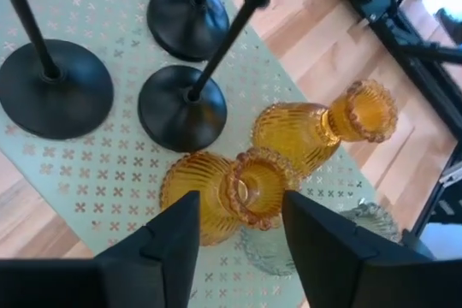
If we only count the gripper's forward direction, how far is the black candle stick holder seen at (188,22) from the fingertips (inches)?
about 5.6 inches

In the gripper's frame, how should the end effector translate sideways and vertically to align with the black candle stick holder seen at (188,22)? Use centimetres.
left: 3.4 centimetres, up: 8.0 centimetres

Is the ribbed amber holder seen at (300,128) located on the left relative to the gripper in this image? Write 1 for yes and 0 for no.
0

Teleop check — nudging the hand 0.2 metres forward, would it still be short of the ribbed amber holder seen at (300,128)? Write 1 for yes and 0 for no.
0

